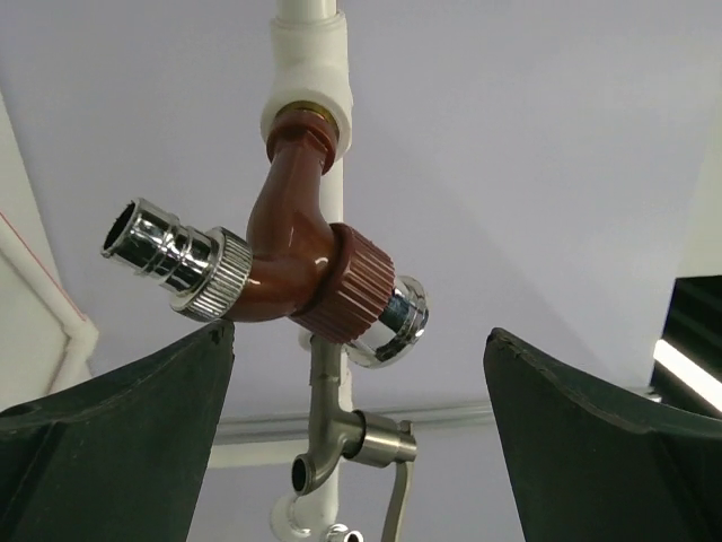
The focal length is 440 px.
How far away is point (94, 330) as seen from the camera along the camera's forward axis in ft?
2.179

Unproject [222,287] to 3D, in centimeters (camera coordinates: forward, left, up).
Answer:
(12.7, 4.0, -0.5)

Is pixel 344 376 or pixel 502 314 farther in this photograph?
pixel 502 314

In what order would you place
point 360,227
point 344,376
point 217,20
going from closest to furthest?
point 344,376 → point 217,20 → point 360,227

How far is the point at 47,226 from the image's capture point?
0.601 metres

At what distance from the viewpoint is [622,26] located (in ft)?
1.743

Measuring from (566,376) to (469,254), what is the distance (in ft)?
1.857

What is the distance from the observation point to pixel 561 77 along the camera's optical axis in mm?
552

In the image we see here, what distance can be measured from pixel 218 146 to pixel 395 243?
10.70 inches

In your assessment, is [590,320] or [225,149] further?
[590,320]

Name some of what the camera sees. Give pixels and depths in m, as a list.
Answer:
- red-brown faucet (296,268): 0.138 m
- dark grey faucet (348,436): 0.249 m

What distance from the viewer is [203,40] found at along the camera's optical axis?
520mm

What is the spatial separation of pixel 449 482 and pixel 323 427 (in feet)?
1.700

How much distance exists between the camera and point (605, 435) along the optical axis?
7.2 centimetres

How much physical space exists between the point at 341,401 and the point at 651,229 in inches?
23.39

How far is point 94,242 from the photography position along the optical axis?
0.615 meters

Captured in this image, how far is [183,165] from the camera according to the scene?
1.898 feet

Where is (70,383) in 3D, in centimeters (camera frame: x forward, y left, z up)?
(61.4, 41.0, -15.8)
